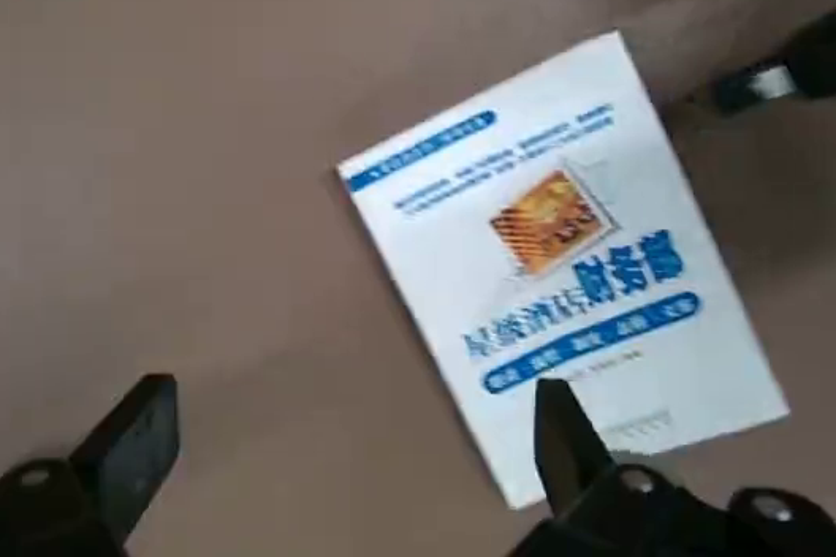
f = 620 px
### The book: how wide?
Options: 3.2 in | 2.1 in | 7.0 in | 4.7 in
7.0 in

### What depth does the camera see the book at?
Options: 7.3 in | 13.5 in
13.5 in

